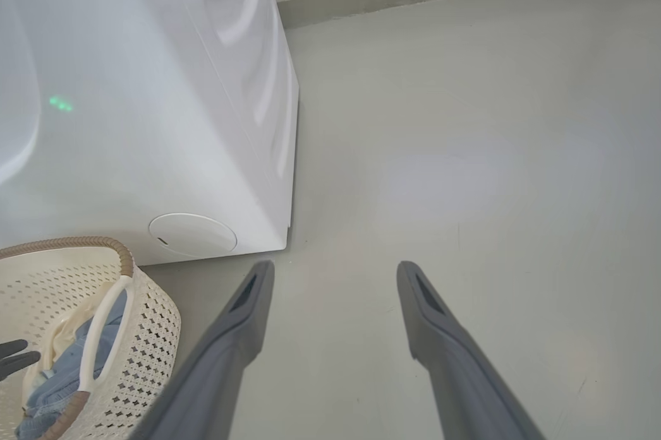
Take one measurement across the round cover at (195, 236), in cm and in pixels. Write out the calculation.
Real span ~ 10.3 cm
Endpoints: (151, 236), (236, 236)
Span in pixels = 236 - 151 = 85 px
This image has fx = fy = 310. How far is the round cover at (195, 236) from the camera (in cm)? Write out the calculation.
Depth = focal length * real span / span in pixels = 310 * 10.3 / 85 = 37.6 cm
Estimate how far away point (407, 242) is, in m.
0.395
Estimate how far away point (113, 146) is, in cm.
25.9
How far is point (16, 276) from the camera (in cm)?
38.3
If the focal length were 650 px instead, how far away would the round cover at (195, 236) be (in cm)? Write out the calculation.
Depth = focal length * real span / span in pixels = 650 * 10.3 / 85 = 78.8 cm
